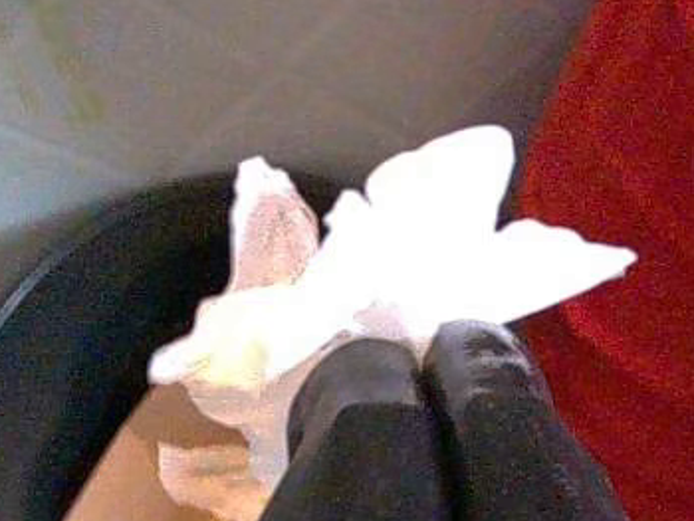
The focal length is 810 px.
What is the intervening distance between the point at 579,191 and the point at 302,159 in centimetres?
16.7

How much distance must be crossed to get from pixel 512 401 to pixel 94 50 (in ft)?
1.097

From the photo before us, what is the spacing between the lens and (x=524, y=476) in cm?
6.2

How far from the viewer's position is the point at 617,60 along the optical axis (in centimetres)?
30.0

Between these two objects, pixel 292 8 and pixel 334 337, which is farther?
pixel 292 8

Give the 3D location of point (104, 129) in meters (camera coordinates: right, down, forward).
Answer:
(-0.119, -0.063, 0.405)

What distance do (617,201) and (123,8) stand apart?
0.222 metres

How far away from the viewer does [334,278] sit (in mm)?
107

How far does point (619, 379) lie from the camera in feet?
1.364

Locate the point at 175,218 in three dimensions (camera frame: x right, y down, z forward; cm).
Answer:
(-9.7, -2.3, 46.1)

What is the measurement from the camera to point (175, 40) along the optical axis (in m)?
0.367

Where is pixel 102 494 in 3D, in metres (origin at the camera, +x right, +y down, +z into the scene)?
(-0.146, 0.140, 0.474)

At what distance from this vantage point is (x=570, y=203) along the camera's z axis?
36.1 centimetres

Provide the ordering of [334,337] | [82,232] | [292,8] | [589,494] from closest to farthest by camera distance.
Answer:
[589,494]
[334,337]
[292,8]
[82,232]

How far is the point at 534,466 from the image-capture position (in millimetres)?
62

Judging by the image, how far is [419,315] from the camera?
0.101 meters

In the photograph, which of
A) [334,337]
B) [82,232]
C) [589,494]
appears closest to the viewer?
[589,494]

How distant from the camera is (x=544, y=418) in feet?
0.225

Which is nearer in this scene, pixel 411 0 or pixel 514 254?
pixel 514 254

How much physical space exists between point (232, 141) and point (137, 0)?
0.102 m

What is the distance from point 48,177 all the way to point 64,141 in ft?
0.096

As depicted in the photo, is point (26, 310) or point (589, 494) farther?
point (26, 310)

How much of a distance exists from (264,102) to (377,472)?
0.367 meters
